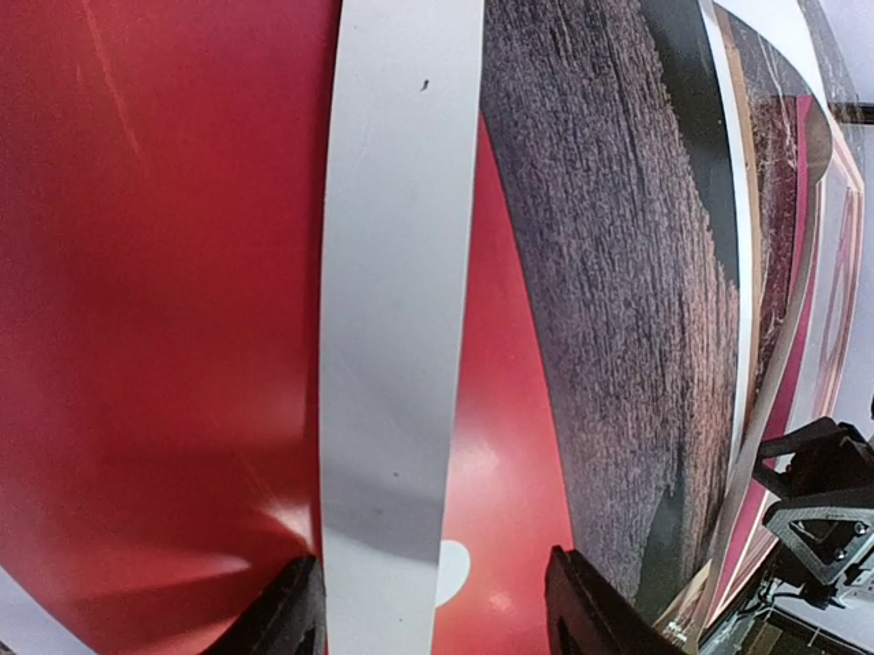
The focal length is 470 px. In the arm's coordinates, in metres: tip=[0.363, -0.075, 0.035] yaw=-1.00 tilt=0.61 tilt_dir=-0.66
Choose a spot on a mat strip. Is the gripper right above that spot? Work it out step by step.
Mat strip: pixel (396, 273)
Where the gripper would land: (406, 548)
Gap right in the image: about 0.000 m
Gap up in the image: about 0.064 m
Image right, in the arm's axes = (cos(yaw), sin(yaw)) = (cos(-1.00), sin(-1.00)) = (0.540, -0.841)
Image up, in the arm's axes = (-sin(yaw), cos(yaw)) = (0.841, 0.540)
Move = gap right * image right + gap up * image up = 0.000 * (0.540, -0.841) + 0.064 * (0.841, 0.540) = (0.054, 0.035) m
Goal = tip + move = (0.363, -0.075) + (0.054, 0.035) = (0.417, -0.040) m
Distance to move = sqrt(0.054^2 + 0.035^2) = 0.064 m
Lined up (within 0.02 m)? 0.064 >= 0.02, so no
